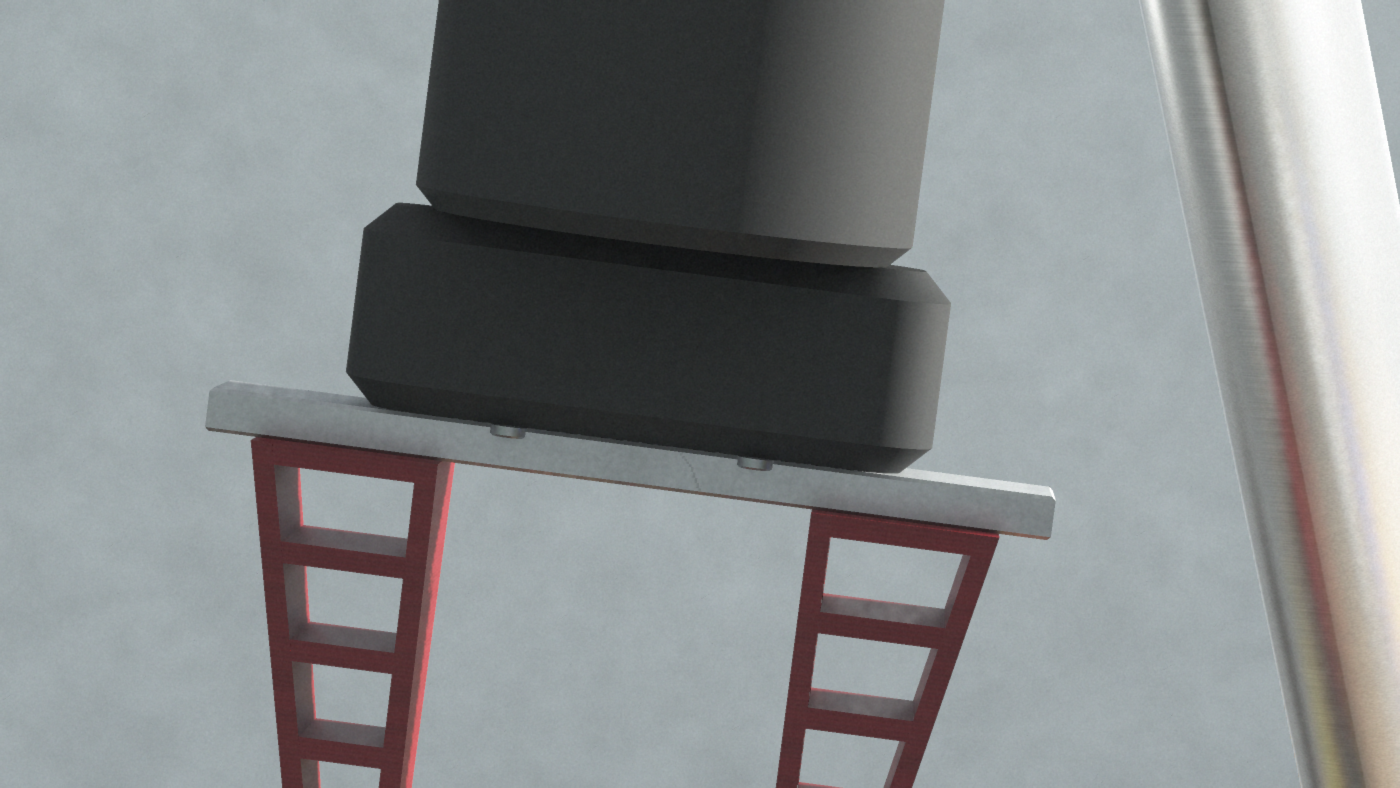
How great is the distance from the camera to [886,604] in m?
0.780

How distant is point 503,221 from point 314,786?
3.49 inches

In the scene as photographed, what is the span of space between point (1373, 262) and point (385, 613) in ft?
8.274

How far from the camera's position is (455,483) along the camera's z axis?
3.597 meters

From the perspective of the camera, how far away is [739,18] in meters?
0.734

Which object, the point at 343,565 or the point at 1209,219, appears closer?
the point at 343,565

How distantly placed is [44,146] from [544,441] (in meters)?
2.814

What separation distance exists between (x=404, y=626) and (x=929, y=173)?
2733 mm

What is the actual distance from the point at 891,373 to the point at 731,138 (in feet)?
0.144

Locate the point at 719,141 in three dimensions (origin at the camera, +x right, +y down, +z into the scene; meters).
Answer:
(0.003, -0.033, 0.735)

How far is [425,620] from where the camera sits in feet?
2.529

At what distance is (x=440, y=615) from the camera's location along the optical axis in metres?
3.633

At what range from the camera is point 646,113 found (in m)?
0.734

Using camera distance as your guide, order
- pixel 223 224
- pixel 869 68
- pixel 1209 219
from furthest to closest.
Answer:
pixel 223 224
pixel 1209 219
pixel 869 68

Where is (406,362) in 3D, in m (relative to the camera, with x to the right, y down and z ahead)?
(-0.040, -0.004, 0.760)

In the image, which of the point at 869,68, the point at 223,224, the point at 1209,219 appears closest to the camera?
the point at 869,68

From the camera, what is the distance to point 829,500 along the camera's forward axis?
76.1cm

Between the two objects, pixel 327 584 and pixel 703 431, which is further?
pixel 327 584

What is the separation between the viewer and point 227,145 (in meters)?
3.529

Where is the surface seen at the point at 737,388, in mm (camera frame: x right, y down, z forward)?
(5, -1, 758)

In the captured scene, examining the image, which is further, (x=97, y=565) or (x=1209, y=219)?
(x=97, y=565)

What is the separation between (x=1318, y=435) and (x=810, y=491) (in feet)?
1.344

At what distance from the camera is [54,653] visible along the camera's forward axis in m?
3.675
